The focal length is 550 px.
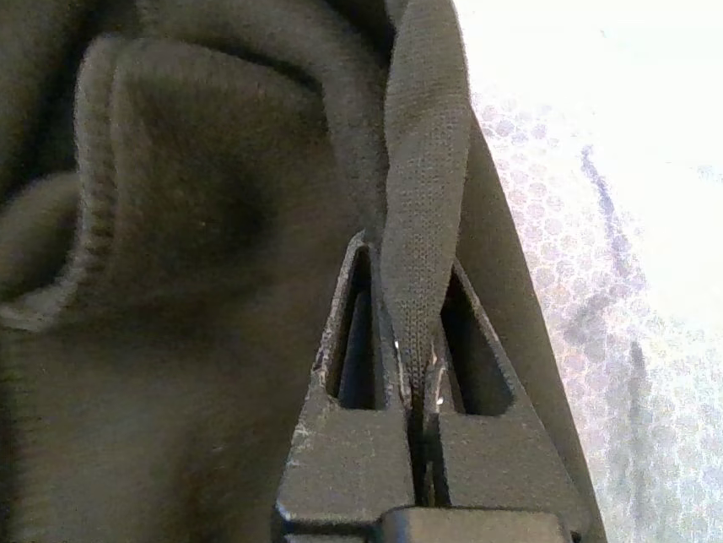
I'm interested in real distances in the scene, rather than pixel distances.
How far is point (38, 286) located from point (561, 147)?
174 mm

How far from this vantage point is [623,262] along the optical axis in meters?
0.179

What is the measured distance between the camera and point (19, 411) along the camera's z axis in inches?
5.15

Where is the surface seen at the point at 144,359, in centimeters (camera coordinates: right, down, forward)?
(-5.7, 2.3, 14.0)

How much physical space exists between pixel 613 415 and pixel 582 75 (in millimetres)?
128

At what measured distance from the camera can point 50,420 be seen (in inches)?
5.13

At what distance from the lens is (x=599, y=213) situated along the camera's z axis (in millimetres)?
186

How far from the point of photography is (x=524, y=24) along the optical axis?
0.218 metres

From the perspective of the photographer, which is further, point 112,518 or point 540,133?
point 540,133

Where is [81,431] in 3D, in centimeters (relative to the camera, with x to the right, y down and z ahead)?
(-6.8, 3.9, 13.0)

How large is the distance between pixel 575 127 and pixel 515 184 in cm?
3.6

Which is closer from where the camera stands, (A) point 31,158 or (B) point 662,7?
(A) point 31,158

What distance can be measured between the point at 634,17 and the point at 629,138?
6.2cm

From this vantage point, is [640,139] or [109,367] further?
[640,139]

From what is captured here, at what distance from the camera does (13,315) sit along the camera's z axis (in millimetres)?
135

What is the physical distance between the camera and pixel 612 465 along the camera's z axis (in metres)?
0.152

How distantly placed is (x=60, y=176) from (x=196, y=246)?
0.045 meters

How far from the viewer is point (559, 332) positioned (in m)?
0.168

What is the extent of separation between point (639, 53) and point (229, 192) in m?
0.176

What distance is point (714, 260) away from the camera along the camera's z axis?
18.1 centimetres

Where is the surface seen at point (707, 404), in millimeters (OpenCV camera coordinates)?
(101, 39, 161)
